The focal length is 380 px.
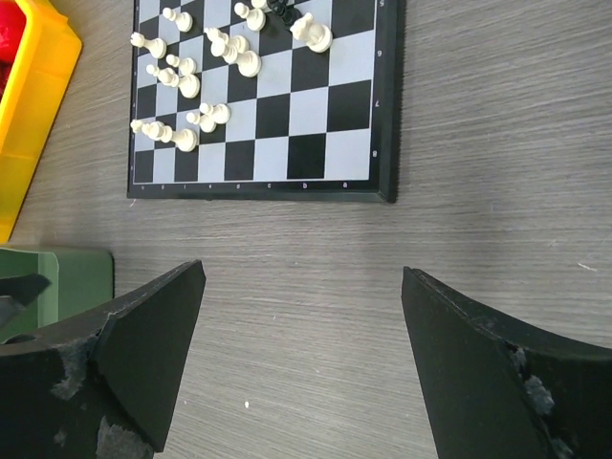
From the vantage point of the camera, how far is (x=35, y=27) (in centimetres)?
40.3

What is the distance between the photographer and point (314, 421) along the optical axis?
10.99 inches

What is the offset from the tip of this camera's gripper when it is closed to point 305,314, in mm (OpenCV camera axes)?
(1, 46, 134)

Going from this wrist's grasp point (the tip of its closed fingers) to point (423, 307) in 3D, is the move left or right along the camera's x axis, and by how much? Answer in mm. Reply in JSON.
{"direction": "right", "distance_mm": 40}

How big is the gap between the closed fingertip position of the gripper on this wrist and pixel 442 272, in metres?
0.118

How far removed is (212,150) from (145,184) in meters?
0.095

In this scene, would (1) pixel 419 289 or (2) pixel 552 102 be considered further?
(2) pixel 552 102

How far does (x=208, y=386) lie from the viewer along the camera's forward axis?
340 millimetres

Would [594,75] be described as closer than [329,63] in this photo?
Yes

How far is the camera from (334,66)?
0.251 meters

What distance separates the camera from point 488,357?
79mm

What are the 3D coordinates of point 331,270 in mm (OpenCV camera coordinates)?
(17, 30, 271)

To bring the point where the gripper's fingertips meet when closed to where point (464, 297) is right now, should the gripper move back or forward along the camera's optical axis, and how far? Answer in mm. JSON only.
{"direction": "back", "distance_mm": 44}

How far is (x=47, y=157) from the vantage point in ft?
1.664

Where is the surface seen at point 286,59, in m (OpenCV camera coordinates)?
(-0.015, -0.123, 0.272)

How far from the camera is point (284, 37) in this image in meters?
0.273

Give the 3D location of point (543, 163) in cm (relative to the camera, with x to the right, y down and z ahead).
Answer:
(12.8, -3.5, 20.1)

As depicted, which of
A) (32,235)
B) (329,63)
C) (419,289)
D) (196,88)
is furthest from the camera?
(32,235)

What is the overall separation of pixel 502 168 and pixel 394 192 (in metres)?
0.063

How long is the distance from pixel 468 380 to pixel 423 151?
0.569 feet

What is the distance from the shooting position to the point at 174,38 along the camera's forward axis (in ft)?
1.109

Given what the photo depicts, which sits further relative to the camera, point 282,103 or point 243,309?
point 243,309

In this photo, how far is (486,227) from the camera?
8.51 inches

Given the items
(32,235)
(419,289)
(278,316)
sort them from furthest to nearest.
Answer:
1. (32,235)
2. (278,316)
3. (419,289)

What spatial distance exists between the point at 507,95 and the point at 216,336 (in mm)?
288

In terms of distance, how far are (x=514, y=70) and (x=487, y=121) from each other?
0.031 metres

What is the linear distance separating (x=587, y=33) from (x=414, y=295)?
0.569ft
